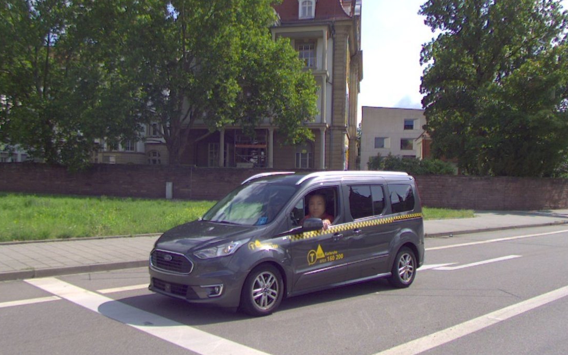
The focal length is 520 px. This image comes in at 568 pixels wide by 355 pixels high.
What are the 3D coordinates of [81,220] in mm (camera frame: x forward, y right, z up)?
(13993, -5692, -1179)

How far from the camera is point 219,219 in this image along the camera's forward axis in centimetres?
697

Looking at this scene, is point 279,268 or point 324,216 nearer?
point 279,268

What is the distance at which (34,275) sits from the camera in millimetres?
8217

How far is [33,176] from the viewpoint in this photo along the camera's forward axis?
3883cm

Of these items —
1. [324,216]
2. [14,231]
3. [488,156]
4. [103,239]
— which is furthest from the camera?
[488,156]

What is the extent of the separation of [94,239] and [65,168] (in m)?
28.8

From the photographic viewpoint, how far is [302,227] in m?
6.67

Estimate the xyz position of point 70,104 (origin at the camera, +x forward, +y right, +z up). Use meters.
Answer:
(37.04, -15.80, 5.18)

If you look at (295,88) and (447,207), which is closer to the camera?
(447,207)

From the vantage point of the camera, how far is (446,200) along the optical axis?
35803 millimetres

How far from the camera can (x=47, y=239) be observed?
11.2 m

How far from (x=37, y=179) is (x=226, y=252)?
37653mm

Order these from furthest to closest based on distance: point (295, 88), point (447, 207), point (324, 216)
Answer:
point (295, 88) → point (447, 207) → point (324, 216)

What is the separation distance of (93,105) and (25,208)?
16804 millimetres

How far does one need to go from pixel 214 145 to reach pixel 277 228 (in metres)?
40.5

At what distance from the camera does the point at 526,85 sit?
38940 millimetres

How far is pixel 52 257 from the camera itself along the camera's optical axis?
9.35 m

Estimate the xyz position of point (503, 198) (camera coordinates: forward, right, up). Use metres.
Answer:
(37.56, 15.01, -1.41)

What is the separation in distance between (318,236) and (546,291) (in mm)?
3885

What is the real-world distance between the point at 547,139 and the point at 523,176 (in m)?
2.98

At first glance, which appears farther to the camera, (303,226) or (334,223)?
(334,223)

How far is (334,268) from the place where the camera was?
7.07 m
